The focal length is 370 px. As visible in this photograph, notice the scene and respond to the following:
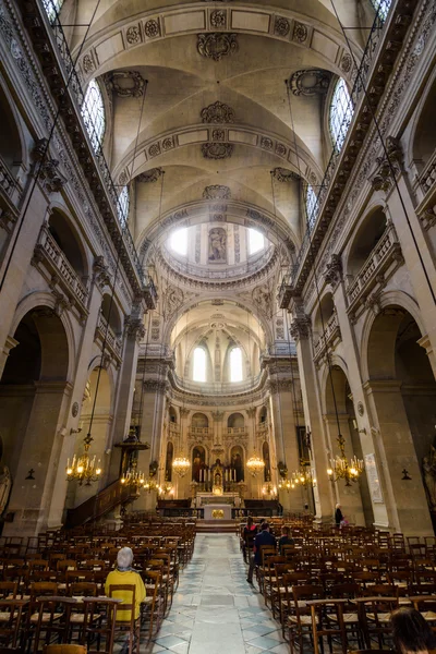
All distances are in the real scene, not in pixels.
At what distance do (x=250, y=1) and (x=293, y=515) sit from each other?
79.4 feet

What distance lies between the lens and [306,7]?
470 inches

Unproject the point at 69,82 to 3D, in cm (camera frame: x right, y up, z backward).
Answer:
(-376, 619, -934)

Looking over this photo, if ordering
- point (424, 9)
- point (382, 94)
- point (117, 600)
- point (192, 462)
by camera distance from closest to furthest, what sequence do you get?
1. point (117, 600)
2. point (424, 9)
3. point (382, 94)
4. point (192, 462)

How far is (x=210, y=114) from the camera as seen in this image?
16.5 metres

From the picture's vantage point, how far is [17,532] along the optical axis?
9383mm

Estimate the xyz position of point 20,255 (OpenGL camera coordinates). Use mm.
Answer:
(-4456, 1608, -8312)

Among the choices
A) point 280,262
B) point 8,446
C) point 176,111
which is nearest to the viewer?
point 8,446

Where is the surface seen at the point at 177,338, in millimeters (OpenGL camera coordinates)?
(-3869, -1083, -34938)

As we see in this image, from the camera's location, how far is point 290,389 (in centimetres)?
2638

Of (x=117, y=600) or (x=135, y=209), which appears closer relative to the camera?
(x=117, y=600)

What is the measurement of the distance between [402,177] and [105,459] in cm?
1435

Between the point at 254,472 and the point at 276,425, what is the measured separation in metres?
7.60

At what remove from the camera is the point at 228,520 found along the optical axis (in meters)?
22.5

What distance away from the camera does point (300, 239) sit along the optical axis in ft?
64.8

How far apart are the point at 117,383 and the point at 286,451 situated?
1278 centimetres

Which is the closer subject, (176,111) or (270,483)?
(176,111)

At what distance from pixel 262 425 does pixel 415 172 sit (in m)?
28.0

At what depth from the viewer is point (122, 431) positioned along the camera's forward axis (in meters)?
16.5

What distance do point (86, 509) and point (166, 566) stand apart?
26.6 ft

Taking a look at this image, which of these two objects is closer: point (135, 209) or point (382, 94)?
point (382, 94)

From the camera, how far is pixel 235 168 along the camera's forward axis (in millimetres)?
19219

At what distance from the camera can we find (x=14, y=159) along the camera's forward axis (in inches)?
341
